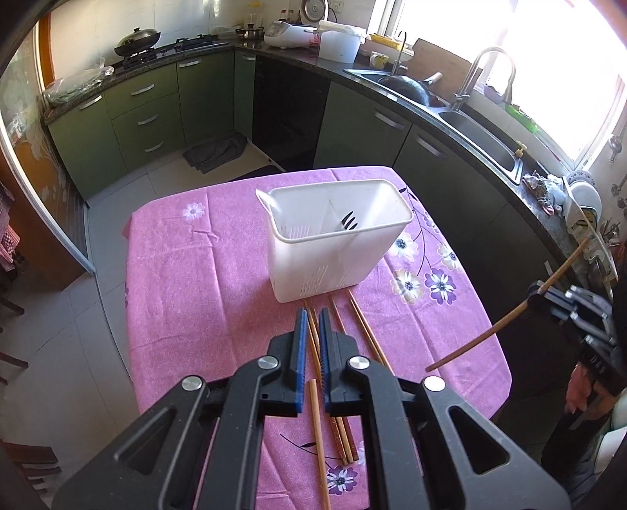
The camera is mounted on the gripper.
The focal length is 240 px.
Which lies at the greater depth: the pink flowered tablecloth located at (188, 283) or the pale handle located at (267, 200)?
The pink flowered tablecloth
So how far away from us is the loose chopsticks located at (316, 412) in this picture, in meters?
0.258 meters
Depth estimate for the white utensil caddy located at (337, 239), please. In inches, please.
8.4 inches
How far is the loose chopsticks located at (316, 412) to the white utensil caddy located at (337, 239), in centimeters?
21.5 centimeters
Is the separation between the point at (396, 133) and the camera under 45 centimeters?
No
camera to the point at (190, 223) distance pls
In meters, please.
0.378 meters
